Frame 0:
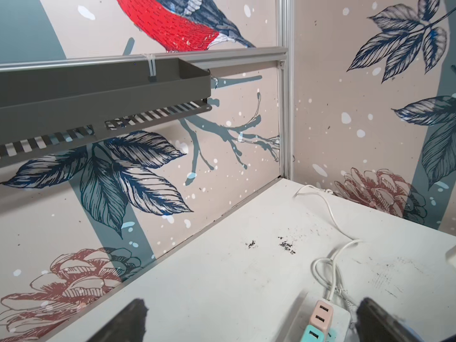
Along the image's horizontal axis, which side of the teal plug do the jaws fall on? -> Left.
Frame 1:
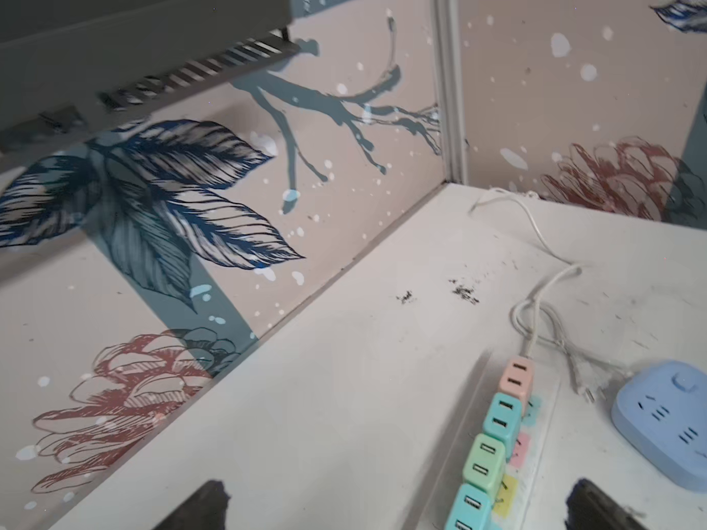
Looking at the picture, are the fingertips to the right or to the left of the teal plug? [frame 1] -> Left.
